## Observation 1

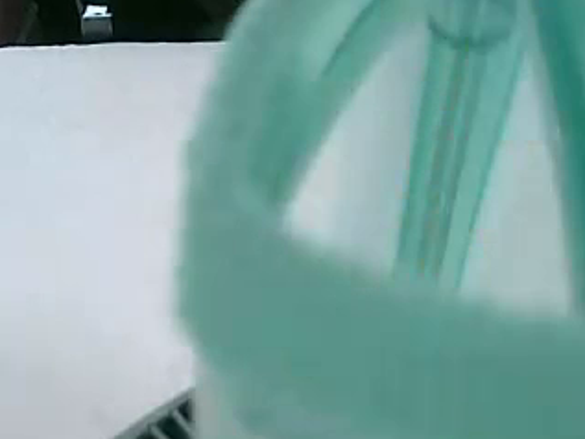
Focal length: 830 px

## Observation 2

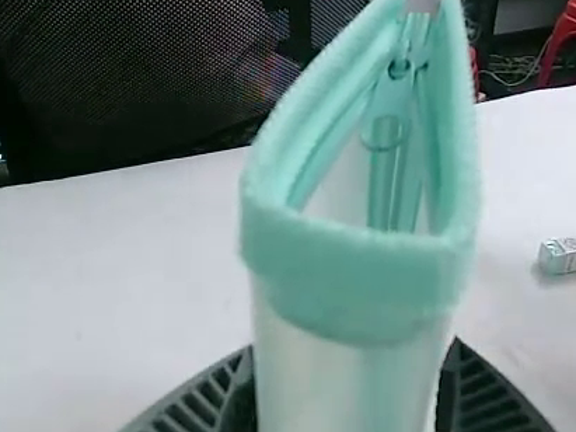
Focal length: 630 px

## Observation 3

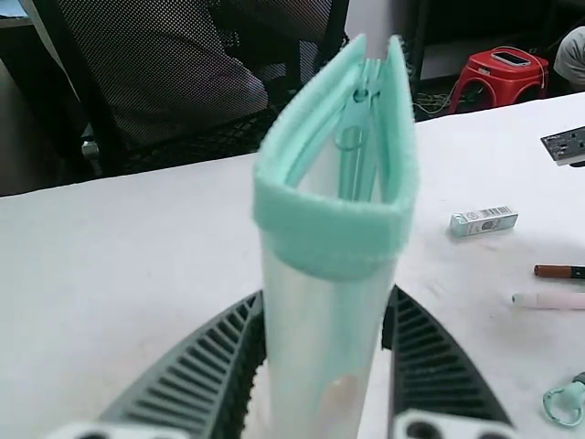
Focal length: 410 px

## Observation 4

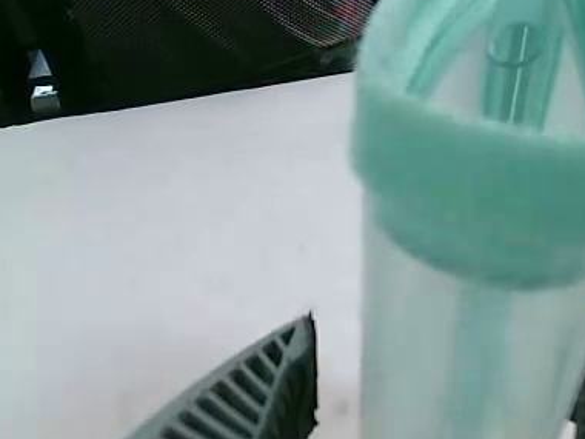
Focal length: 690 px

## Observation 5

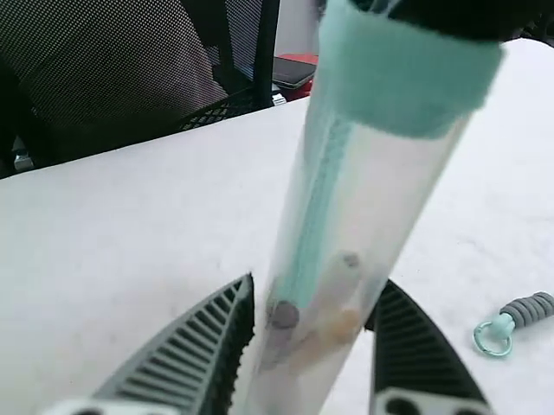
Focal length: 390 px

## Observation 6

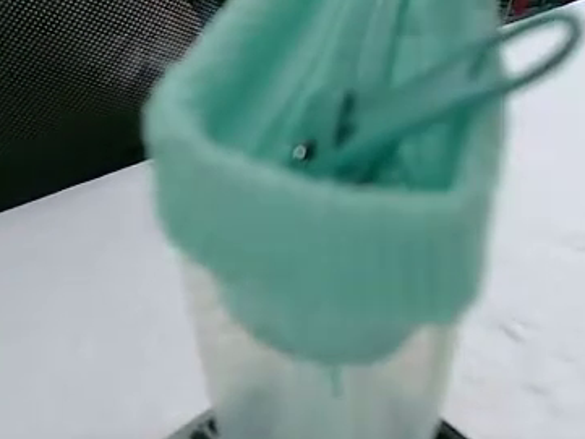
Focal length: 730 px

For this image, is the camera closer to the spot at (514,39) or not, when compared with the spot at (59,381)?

No

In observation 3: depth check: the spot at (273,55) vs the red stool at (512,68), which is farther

The red stool at (512,68)

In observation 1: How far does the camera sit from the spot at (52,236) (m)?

0.367 m

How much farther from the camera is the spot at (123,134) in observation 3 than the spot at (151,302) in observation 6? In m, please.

0.256 m

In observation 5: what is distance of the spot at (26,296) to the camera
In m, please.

0.310 m

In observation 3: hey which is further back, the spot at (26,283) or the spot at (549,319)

The spot at (26,283)

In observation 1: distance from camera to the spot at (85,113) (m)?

0.440 m

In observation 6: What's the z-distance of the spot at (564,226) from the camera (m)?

0.365 m

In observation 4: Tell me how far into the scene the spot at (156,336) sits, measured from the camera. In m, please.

0.331 m

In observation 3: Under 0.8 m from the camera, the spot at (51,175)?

No

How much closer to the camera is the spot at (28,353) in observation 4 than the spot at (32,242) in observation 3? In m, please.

0.063 m

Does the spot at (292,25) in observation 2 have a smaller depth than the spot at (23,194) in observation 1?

No

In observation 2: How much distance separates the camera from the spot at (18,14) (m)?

0.565 m

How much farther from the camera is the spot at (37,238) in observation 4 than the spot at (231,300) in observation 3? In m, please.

0.069 m

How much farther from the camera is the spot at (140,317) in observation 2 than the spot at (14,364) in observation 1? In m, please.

0.052 m

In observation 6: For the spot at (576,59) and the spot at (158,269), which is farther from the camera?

The spot at (576,59)

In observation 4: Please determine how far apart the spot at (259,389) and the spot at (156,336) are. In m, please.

0.228 m

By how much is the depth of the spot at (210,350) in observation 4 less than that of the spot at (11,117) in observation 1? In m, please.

0.118 m

